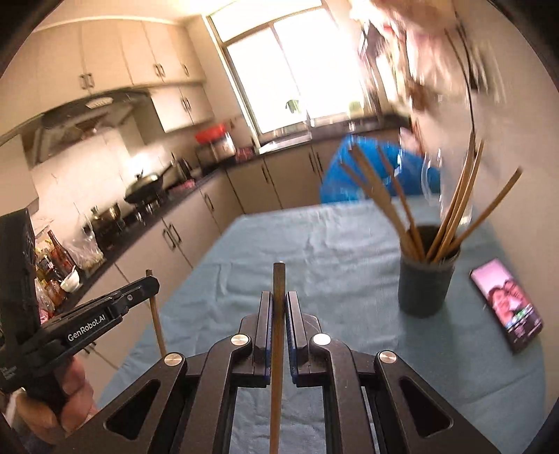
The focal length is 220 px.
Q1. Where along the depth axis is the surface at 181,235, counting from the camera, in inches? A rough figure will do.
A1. Its depth is about 48 in.

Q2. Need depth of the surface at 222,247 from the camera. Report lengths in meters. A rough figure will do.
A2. Looks like 0.58 m.

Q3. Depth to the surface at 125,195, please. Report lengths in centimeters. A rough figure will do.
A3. I'd estimate 116 cm.

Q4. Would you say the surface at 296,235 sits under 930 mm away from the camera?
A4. yes

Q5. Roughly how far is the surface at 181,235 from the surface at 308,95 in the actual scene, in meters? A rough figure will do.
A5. Just about 1.65 m.

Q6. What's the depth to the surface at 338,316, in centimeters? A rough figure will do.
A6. 29 cm, roughly.

